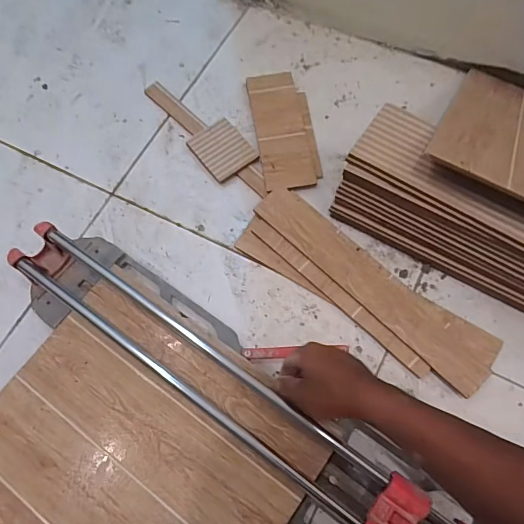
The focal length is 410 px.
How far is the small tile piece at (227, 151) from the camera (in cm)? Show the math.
Endpoints: (206, 128), (237, 173)
True size ≈ 8.9 cm
Size in pixels = √((237 − 206)² + (173 − 128)²) = 55 px
Depth = focal length × true size ÷ size in pixels = 410 × 8.9 ÷ 55 = 66.3 cm
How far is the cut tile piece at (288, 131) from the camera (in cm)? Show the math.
Endpoints: (273, 73), (295, 188)
True size ≈ 19.4 cm
Size in pixels = √((295 − 273)² + (188 − 73)²) = 117 px
Depth = focal length × true size ÷ size in pixels = 410 × 19.4 ÷ 117 = 68.0 cm
